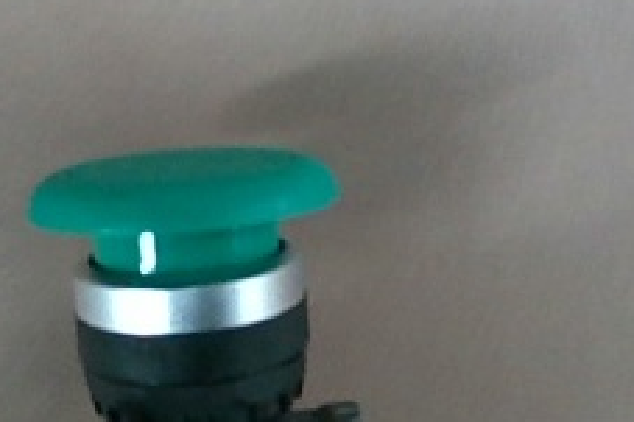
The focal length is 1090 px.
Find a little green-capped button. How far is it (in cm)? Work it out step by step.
Location: (177, 216)
Opposite edges: (35, 224), (322, 207)
Size in the image = √((322 - 35)² + (224 - 207)²) = 288 px
Real size ≈ 3.7 cm
Depth = focal length · real size / size in the image = 1090 · 3.7 / 288 = 14.0 cm
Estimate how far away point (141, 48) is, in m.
0.175
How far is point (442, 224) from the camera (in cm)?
17.8
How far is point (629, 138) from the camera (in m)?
0.175
